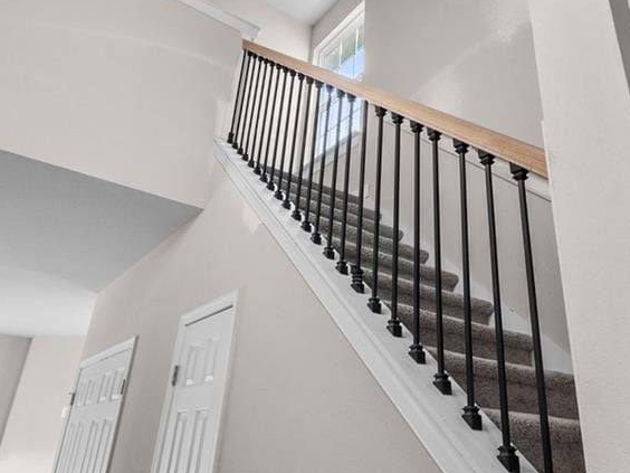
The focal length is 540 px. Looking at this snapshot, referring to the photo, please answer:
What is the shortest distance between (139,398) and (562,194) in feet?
9.48

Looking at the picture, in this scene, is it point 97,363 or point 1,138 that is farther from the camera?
point 97,363

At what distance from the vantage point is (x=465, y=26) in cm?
376

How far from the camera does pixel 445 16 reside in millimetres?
4028

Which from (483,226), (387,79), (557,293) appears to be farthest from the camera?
(387,79)

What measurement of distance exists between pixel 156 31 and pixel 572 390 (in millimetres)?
3081

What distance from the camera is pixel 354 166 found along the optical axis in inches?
177

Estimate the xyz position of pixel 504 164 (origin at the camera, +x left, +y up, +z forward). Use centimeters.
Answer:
(-111, 42, 306)

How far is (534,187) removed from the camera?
2.79 meters

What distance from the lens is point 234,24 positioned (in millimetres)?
3812

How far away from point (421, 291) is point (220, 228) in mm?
1189

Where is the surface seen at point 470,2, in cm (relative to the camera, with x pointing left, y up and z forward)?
(-114, 170, 375)

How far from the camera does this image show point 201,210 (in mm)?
3353

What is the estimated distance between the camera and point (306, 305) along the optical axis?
2.02m

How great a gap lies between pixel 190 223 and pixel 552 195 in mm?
2620

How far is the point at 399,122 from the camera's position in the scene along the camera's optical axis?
6.06 ft

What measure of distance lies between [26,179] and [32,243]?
1098mm

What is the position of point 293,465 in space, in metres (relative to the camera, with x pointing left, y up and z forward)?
(0.06, -0.74, 1.84)

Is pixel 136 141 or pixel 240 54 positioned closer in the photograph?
pixel 136 141

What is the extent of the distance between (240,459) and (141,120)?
2.04 meters

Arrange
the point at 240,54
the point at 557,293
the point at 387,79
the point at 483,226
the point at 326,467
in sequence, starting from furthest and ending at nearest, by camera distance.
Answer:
1. the point at 387,79
2. the point at 240,54
3. the point at 483,226
4. the point at 557,293
5. the point at 326,467

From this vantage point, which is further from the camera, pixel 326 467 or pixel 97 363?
pixel 97 363

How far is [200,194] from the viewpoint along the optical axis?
3348 mm
